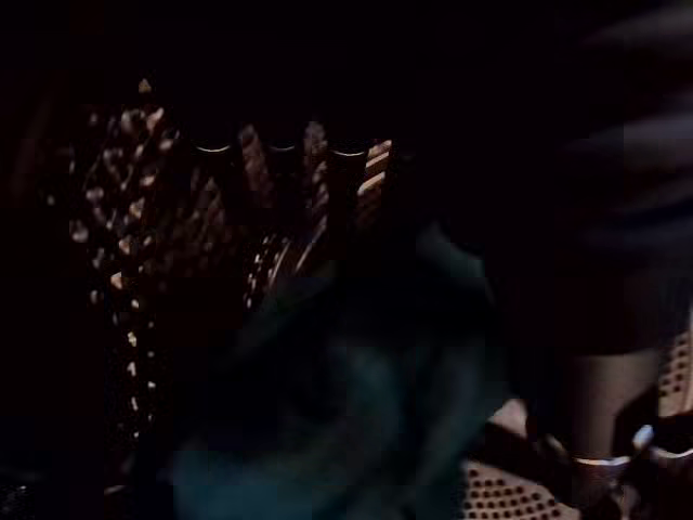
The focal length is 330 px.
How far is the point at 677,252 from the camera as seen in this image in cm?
5.5

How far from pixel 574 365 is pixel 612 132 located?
0.049 metres

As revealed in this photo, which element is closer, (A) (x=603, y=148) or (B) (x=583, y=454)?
(A) (x=603, y=148)

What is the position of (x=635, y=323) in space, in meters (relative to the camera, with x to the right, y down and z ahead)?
(0.052, 0.010, 0.060)

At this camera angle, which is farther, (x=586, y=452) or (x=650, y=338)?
(x=586, y=452)

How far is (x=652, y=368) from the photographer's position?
78mm

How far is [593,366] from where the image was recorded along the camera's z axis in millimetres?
72

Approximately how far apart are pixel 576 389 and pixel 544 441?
24 mm

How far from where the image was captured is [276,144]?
0.093 metres

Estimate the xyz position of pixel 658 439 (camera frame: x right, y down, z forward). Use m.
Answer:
(0.132, 0.074, 0.141)

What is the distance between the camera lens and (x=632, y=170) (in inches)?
1.96

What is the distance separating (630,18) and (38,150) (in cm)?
15.3

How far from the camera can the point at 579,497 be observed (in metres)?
0.101

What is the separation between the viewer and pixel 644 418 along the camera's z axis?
0.083 meters

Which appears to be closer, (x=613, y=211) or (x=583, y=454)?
(x=613, y=211)

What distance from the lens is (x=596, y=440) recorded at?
8.8 centimetres

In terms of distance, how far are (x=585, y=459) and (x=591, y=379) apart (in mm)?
33
